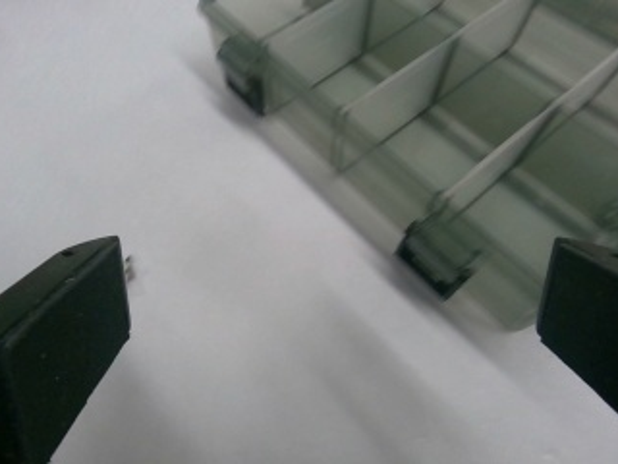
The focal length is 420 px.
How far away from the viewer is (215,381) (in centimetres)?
15.2

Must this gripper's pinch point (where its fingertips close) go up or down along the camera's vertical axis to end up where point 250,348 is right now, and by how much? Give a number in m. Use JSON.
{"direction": "down", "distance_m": 0.038}

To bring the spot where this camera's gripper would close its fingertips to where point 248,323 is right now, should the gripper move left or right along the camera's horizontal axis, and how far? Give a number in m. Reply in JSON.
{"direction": "left", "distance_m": 0.028}

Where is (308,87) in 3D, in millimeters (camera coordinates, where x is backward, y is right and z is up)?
(-162, -1, 56)

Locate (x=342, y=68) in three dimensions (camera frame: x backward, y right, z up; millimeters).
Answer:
(-220, 17, 85)

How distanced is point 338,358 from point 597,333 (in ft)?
0.303

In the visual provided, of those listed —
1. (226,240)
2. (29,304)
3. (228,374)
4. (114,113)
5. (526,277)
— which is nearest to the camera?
(29,304)

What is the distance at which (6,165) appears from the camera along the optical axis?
195 millimetres

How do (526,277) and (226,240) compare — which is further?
(226,240)

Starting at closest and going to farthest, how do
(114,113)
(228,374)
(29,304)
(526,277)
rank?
(29,304) < (526,277) < (228,374) < (114,113)

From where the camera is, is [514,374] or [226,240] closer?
[514,374]

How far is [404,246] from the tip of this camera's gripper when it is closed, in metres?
0.056

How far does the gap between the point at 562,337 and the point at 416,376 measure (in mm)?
75

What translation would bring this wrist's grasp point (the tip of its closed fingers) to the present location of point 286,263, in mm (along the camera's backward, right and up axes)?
(-61, -13, -7)

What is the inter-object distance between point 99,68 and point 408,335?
0.209m

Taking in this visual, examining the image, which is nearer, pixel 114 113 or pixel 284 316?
pixel 284 316

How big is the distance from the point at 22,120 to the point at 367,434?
21.8cm

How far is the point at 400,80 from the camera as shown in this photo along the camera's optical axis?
0.167 meters

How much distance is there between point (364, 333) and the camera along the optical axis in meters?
0.161

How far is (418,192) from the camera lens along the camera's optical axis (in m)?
0.144

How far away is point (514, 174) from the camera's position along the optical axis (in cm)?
19.0

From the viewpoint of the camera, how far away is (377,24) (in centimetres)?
20.4

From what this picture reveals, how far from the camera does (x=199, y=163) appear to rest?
7.70 inches

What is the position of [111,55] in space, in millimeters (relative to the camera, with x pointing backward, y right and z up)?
(-228, -110, 98)

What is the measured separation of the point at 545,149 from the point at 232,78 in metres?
0.138

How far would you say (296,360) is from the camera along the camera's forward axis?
0.156m

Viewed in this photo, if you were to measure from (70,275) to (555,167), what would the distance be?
0.180 metres
